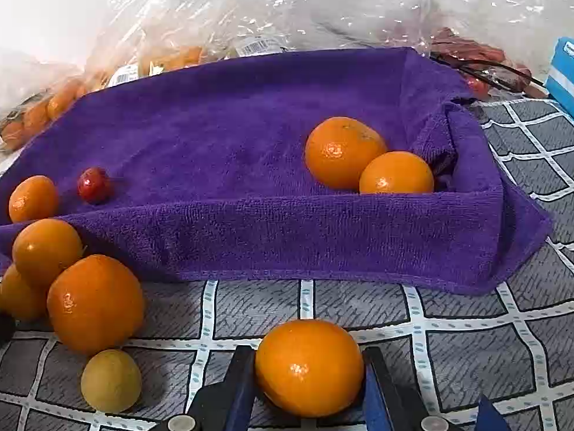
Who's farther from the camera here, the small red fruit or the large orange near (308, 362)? the small red fruit
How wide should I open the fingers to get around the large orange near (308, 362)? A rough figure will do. 3 cm
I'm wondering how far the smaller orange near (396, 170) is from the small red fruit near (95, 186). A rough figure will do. 18 cm
